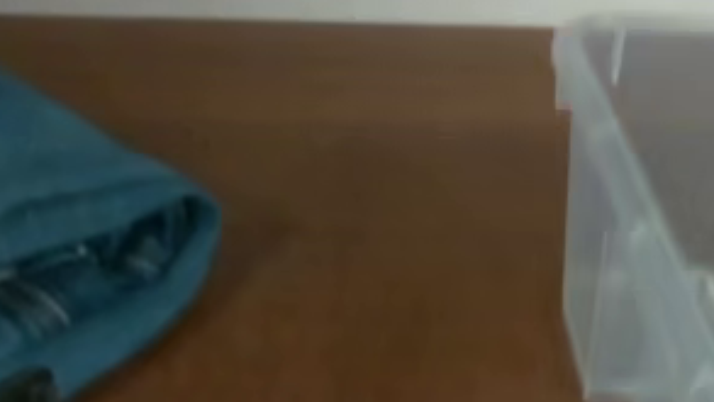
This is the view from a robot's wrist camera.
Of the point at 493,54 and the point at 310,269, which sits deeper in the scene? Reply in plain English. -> My answer is the point at 493,54.
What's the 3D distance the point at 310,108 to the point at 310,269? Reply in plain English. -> Roughly 15.5 cm.
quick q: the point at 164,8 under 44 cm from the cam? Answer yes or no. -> No
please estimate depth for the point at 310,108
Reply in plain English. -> It's about 52.2 cm away.
